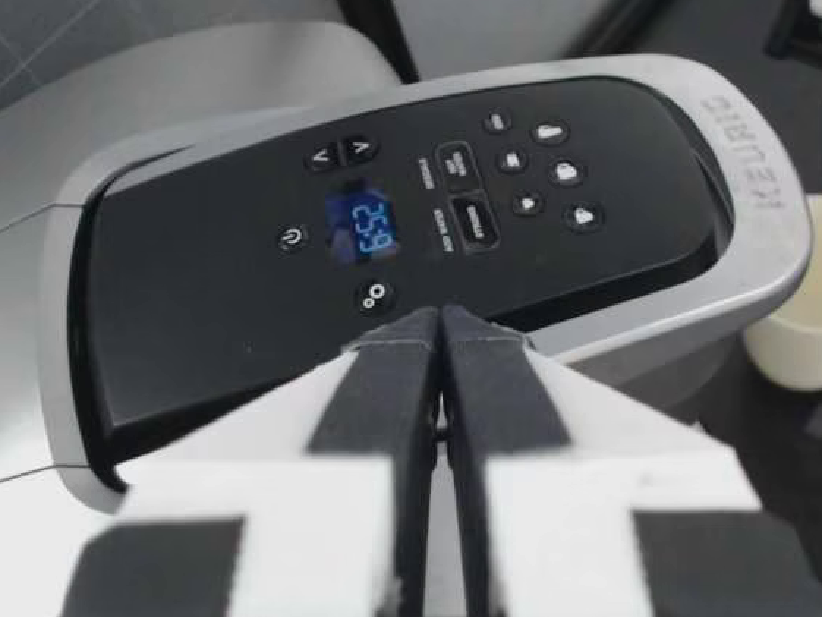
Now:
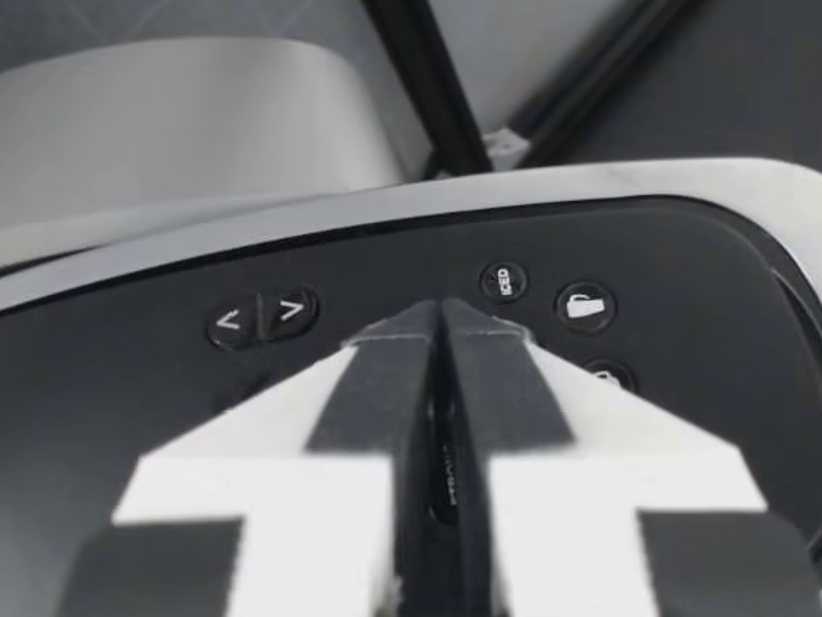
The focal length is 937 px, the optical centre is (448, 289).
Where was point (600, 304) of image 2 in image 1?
[558, 129]
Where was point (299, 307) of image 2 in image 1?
[366, 144]
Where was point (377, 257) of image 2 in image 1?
[413, 116]
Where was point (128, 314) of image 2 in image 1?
[248, 164]
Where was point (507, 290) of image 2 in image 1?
[500, 126]
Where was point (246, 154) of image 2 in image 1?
[312, 84]
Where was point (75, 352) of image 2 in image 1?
[213, 190]
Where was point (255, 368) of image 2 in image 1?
[340, 182]
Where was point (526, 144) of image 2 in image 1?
hidden
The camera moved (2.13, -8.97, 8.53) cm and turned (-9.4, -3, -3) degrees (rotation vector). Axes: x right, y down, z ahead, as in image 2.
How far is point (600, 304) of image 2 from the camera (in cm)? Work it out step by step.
Match in image 1: (558, 129)
Lens distortion: small
Corrected for the turn = (558, 129) rotated by (9.4, 3, 3) degrees = (627, -29)
Shift in y = -29 - 304 = -333 px
Pixels from centre = -29 - 289 = -318 px
Depth = (focal length * move down - pixels from centre * move ahead) / shift = (937 * (-8.97) - (-318) * 8.53) / (-333) = (-8404.89 - (-2712.54)) / (-333) = -5692.35 / (-333) = 17.1 cm
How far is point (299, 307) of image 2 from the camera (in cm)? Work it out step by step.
Match in image 1: (366, 144)
Lens distortion: small
Corrected for the turn = (366, 144) rotated by (9.4, 3, 3) degrees = (425, -21)
Shift in y = -21 - 307 = -328 px
Pixels from centre = -21 - 289 = -310 px
Depth = (focal length * move down - pixels from centre * move ahead) / shift = (937 * (-8.97) - (-310) * 8.53) / (-328) = (-8404.89 - (-2644.3)) / (-328) = -5760.59 / (-328) = 17.6 cm
